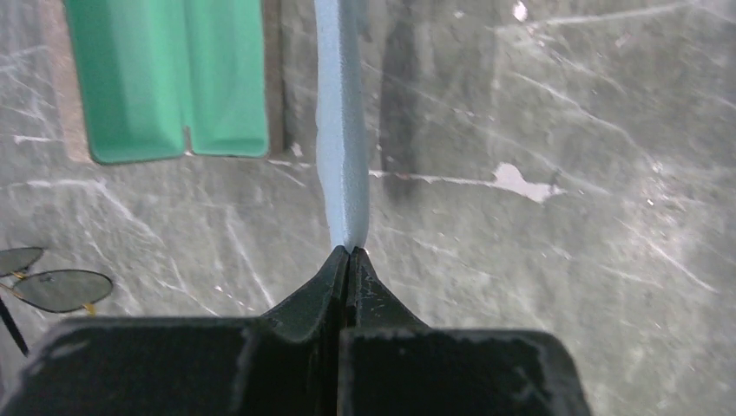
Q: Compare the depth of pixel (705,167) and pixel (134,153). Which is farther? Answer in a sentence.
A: Pixel (134,153) is farther.
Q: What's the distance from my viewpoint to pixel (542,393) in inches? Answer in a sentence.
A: It's about 1.2 inches away.
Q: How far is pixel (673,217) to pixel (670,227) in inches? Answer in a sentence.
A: I get 0.2 inches.
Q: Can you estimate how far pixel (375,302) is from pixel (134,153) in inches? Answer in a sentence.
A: It comes to 7.3 inches.
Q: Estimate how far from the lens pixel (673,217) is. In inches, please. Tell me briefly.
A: 6.8 inches or so.
